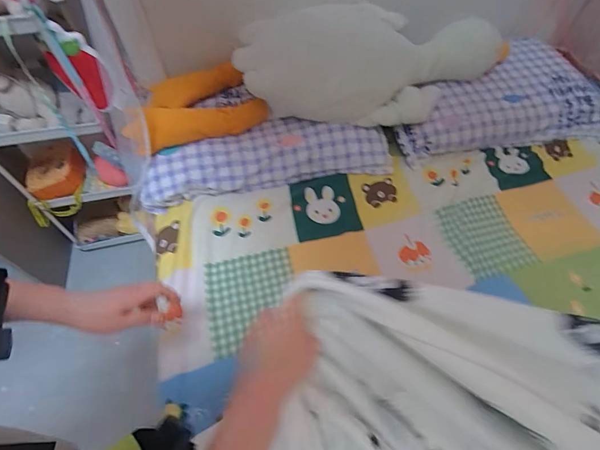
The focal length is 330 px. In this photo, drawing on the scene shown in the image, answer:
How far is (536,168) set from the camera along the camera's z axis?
1.005 m

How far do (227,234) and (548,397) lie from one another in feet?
2.168

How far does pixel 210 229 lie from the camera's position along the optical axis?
0.823 metres

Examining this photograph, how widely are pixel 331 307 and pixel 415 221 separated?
0.530 metres

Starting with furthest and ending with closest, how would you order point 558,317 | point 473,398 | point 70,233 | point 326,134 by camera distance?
1. point 70,233
2. point 326,134
3. point 558,317
4. point 473,398

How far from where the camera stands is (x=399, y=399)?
40.5 cm

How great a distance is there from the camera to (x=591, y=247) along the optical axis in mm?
828

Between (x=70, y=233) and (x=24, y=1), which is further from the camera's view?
(x=70, y=233)

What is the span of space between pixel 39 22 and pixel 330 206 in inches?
29.26

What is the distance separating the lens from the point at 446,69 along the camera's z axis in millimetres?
1038

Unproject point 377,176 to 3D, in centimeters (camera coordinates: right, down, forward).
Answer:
(22.0, -13.8, 94.7)

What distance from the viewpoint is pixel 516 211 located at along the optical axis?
2.931ft

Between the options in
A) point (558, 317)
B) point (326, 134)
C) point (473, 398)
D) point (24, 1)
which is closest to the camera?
point (473, 398)

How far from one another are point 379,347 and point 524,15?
1797mm

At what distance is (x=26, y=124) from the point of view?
0.875m

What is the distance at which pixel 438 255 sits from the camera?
801 mm

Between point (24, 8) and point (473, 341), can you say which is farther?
point (24, 8)

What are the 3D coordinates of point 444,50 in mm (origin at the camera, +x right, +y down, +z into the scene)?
(446, -539, 1026)

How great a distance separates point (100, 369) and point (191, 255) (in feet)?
2.362

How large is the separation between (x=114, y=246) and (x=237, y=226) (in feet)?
2.746

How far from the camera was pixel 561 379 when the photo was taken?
39.3 cm

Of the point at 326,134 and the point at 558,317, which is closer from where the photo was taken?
the point at 558,317

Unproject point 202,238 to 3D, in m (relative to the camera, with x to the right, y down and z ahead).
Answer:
(-0.237, 0.032, 0.808)
